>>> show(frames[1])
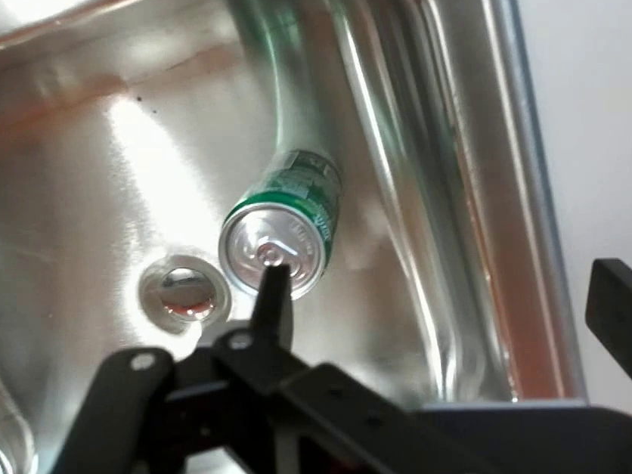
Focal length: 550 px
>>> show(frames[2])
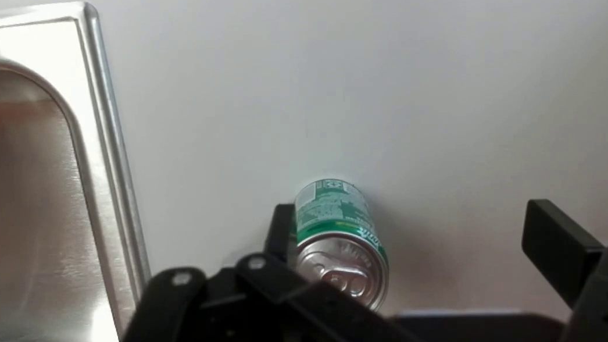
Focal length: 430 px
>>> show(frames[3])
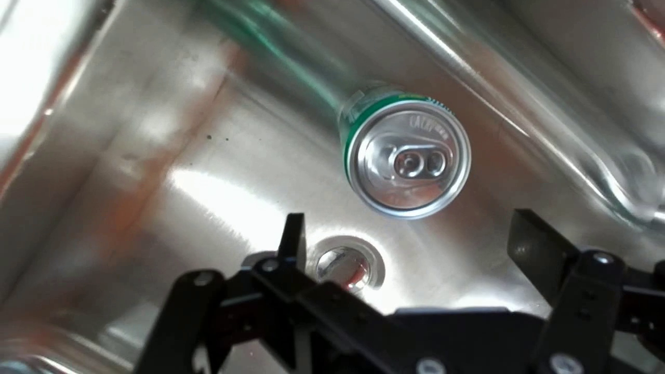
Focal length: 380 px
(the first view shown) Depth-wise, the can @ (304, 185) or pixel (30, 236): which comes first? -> can @ (304, 185)
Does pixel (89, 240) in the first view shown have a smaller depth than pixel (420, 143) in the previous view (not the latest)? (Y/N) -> N
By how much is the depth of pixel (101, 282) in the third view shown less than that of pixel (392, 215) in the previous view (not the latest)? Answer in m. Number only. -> 0.05
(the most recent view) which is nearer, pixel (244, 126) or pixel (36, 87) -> pixel (36, 87)
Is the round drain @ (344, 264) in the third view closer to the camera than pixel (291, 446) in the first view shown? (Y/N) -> N
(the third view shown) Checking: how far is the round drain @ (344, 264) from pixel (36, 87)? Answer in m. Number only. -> 0.20
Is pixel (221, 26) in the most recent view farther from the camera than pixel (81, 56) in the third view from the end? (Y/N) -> N
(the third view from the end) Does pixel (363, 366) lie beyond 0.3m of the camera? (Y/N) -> Y
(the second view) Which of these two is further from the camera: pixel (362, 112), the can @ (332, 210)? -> pixel (362, 112)
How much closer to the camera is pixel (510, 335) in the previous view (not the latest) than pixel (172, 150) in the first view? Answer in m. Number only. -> 0.25
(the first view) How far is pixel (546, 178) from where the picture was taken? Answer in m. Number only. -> 0.23
